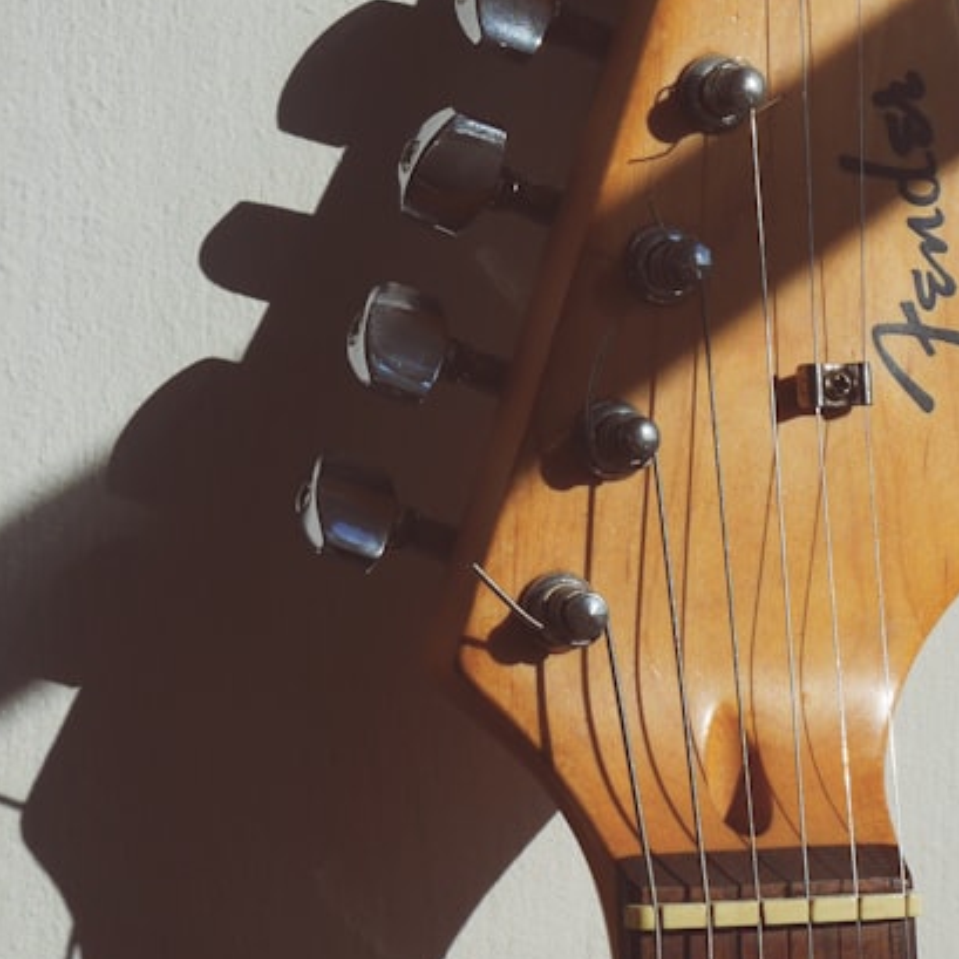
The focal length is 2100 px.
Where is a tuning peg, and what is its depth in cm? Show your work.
Location: (463, 174)
Edge pixels: (404, 153), (556, 207)
Size in pixels = sqrt((556 - 404)^2 + (207 - 153)^2) = 161 px
Actual size: about 2.3 cm
Depth = focal length * actual size / size in pixels = 2100 * 2.3 / 161 = 30.0 cm
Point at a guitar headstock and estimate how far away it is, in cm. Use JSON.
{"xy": [758, 233], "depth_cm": 30.3}
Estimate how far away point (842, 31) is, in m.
0.309
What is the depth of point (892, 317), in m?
0.310
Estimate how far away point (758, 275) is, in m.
0.303
